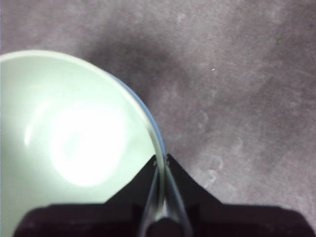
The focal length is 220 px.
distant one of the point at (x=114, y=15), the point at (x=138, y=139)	point at (x=114, y=15)
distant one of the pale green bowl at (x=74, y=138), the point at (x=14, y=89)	pale green bowl at (x=74, y=138)
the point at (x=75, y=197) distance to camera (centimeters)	16.8
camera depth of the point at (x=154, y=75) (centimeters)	18.5
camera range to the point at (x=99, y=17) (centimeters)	18.9
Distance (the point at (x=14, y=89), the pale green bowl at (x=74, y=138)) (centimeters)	5.1
